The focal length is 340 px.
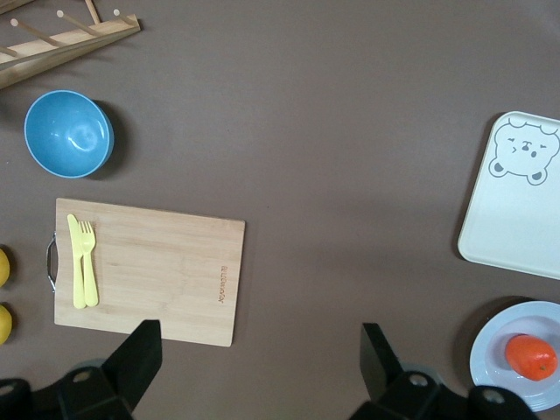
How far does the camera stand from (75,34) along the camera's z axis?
0.514m

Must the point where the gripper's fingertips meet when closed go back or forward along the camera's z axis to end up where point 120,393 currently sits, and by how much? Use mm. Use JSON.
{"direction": "back", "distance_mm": 50}

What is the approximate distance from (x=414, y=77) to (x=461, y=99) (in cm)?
8.9

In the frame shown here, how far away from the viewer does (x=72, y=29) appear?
548 mm

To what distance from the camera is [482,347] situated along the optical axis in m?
0.626

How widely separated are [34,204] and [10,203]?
4.2 cm

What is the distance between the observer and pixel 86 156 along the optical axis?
563 mm

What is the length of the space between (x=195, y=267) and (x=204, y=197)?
0.410 feet

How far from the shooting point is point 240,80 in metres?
0.561

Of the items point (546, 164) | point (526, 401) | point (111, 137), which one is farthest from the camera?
point (526, 401)

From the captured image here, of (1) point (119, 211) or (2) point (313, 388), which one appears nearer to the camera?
(1) point (119, 211)

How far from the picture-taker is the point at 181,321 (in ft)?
2.029

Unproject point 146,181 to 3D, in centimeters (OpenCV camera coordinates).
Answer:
(-23.7, -5.6, 58.8)

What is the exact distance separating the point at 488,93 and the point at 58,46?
27.18 inches

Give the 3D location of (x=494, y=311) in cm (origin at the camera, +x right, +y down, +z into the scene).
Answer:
(39.7, 18.4, 63.0)

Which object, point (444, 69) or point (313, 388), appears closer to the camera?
point (444, 69)

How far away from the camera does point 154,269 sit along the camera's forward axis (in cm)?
60.1

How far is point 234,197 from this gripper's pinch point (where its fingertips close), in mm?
443

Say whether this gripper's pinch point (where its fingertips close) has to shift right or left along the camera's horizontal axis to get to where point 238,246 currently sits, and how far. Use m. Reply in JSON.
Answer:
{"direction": "left", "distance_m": 0.067}

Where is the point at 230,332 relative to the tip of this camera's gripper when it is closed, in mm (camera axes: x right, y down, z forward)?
(-86, 157, 458)

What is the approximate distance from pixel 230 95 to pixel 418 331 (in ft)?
1.790

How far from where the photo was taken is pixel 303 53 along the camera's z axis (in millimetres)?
554

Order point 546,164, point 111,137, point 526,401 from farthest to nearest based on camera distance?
1. point 526,401
2. point 546,164
3. point 111,137

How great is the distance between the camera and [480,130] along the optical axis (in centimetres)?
57.5

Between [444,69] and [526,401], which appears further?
[526,401]

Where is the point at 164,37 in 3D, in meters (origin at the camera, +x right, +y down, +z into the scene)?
(-0.194, -0.289, 0.550)

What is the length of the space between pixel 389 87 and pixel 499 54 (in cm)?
18.6
